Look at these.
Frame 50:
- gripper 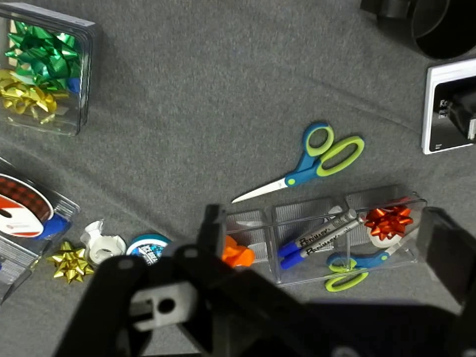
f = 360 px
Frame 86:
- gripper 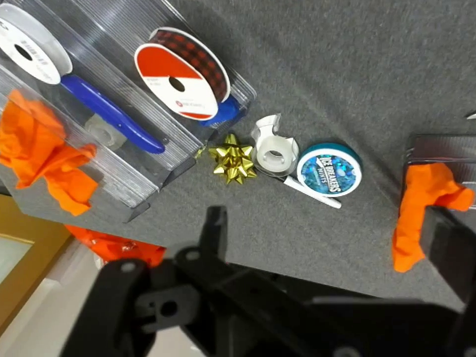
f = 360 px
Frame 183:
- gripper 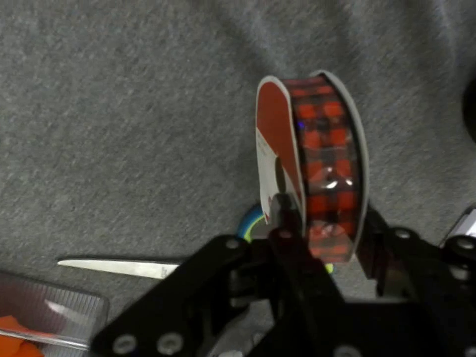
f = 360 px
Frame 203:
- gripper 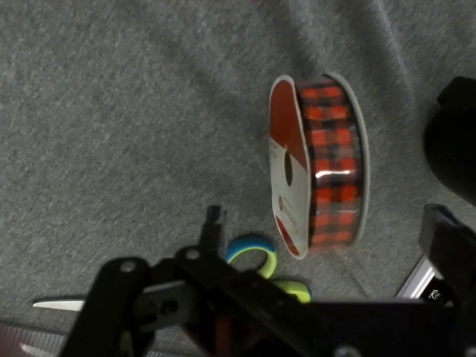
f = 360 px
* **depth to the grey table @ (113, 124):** 21.8 centimetres
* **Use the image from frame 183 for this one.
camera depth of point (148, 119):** 22.2 centimetres
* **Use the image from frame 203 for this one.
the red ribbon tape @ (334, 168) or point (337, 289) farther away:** point (337, 289)
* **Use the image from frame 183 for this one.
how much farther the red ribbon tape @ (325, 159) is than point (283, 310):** 3.6 centimetres
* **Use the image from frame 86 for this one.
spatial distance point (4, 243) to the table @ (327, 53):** 264.7 centimetres
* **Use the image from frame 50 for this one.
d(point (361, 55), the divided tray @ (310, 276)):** 34.4 centimetres
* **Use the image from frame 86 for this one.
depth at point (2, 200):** 251.6 centimetres
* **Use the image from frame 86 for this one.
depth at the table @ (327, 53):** 35.3 centimetres
